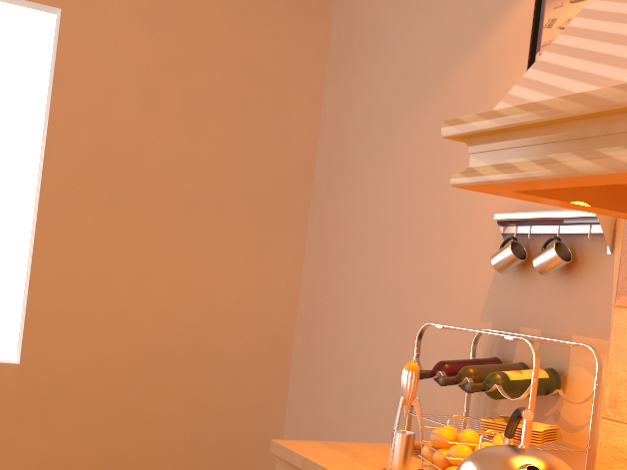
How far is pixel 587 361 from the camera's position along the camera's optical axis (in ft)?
7.51

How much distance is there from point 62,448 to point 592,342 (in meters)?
2.09

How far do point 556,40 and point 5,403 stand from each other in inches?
97.4

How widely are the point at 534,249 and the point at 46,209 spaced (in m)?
1.85

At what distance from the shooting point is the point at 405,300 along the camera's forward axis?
10.1 feet

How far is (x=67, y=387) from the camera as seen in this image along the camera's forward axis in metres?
3.39

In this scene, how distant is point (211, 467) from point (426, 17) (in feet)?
6.51

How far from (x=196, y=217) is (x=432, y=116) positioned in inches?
43.0

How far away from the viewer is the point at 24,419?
332 centimetres

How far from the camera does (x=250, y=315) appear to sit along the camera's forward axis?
373cm

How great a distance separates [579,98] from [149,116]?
238 cm

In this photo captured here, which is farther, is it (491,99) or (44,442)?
(44,442)

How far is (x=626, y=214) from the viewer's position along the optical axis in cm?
186

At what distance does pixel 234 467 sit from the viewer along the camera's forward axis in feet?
12.1

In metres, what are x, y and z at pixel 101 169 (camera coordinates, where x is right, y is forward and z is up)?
(-0.83, 3.45, 0.26)

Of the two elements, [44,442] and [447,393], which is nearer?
[447,393]

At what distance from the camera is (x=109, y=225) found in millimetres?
3467

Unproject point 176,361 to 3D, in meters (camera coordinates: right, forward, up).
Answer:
(-0.56, 3.59, -0.52)

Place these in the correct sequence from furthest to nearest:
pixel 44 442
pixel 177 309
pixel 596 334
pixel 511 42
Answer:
pixel 177 309 > pixel 44 442 > pixel 511 42 > pixel 596 334

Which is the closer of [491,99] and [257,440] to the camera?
[491,99]

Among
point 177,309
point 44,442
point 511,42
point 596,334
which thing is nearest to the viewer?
point 596,334

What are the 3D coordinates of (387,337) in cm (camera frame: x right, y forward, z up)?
(27, 316, -37)

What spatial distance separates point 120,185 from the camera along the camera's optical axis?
3.49 meters
